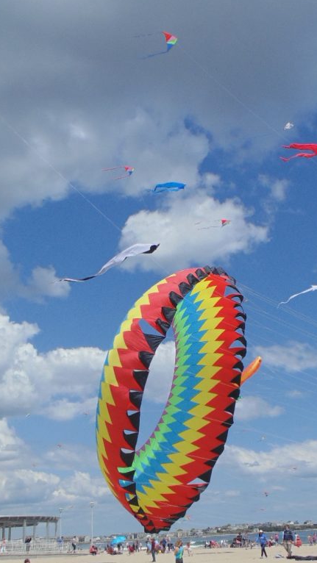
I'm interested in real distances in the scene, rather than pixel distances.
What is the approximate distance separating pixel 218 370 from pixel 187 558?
26.3 metres

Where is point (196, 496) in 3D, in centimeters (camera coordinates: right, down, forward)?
(64, 368, 1047)

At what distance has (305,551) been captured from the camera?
34.8m

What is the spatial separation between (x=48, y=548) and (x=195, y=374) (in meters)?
38.2

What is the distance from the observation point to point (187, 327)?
11501 mm

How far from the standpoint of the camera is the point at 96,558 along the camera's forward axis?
119 feet

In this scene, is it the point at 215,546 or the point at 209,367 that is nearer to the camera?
the point at 209,367

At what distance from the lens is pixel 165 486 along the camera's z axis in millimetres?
10558

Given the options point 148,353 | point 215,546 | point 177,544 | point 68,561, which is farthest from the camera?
point 215,546

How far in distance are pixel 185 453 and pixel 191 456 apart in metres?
0.11

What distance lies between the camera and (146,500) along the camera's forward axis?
34.7 ft

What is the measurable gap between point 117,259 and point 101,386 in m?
2.74

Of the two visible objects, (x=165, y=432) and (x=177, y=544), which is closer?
(x=165, y=432)

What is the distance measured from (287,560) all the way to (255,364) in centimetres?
1590

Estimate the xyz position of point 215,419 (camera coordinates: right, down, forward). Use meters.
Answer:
(0.98, 2.41, 10.68)

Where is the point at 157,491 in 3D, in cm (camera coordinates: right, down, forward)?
(-1, 362, 1059)

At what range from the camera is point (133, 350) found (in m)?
10.2

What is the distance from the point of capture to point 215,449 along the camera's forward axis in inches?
418

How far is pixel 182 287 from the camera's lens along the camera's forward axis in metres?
11.4

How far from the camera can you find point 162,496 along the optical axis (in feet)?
34.6

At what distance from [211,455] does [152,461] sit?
1103 mm

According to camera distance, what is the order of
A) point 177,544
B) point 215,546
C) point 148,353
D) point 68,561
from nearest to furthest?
point 148,353 < point 177,544 < point 68,561 < point 215,546

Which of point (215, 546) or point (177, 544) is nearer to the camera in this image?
point (177, 544)
